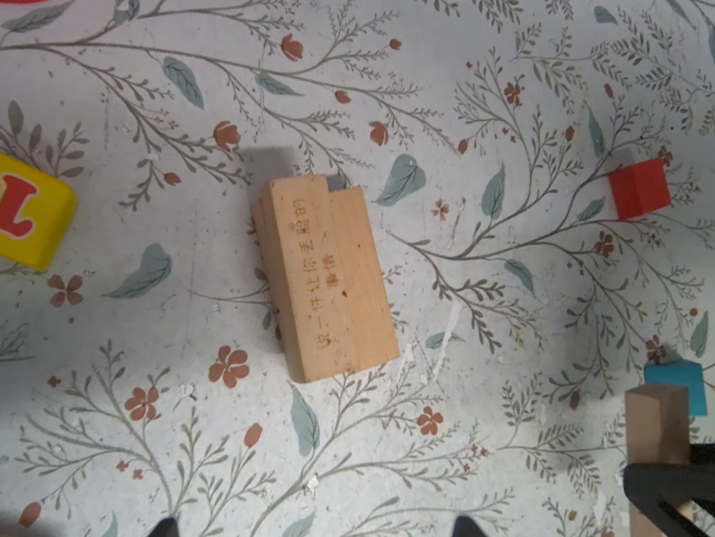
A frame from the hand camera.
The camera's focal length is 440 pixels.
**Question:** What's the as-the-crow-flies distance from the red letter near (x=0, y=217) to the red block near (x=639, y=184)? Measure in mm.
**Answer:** ~332 millimeters

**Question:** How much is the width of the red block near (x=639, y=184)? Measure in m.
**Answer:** ~0.033 meters

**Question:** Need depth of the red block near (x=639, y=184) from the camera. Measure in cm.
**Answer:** ~27.4 centimeters

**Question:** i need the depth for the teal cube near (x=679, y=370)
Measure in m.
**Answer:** ~0.278 meters

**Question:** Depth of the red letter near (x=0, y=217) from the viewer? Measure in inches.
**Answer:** ~5.7 inches

